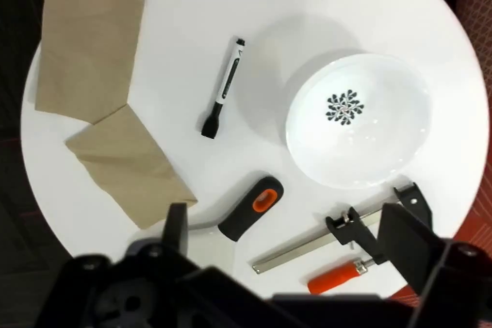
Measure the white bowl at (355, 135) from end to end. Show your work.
True size ~ 14.3 cm
Opposite edges: (286, 121), (430, 121)
Apparent size = 430 - 286 = 144 px
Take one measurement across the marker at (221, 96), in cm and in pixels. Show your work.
True size ~ 11.8 cm
Opposite edges: (207, 136), (243, 40)
Apparent size = sqrt((243 - 207)**2 + (136 - 40)**2) = 103 px
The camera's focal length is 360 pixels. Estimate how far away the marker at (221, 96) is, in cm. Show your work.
Depth = focal length * true size / apparent size = 360 * 11.8 / 103 = 41.2 cm
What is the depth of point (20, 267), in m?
1.579
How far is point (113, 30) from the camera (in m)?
0.392
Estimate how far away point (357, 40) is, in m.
0.383
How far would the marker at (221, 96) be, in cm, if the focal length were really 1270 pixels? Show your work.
Depth = focal length * true size / apparent size = 1270 * 11.8 / 103 = 145.5 cm
